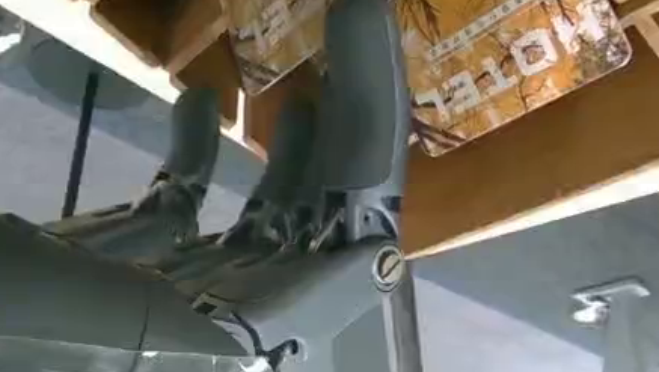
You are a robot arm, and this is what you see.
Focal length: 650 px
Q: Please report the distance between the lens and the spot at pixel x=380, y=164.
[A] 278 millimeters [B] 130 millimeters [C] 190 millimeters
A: [B]
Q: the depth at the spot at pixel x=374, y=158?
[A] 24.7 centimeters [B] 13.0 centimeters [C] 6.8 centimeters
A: [B]
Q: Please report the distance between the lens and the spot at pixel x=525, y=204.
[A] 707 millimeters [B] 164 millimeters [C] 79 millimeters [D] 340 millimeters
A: [B]
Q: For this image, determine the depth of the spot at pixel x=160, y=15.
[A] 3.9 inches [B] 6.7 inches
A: [B]
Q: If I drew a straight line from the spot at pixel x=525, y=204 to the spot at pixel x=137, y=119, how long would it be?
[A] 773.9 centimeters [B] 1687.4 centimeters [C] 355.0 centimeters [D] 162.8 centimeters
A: [D]
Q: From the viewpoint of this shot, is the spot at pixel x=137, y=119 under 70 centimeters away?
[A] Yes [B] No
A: [B]
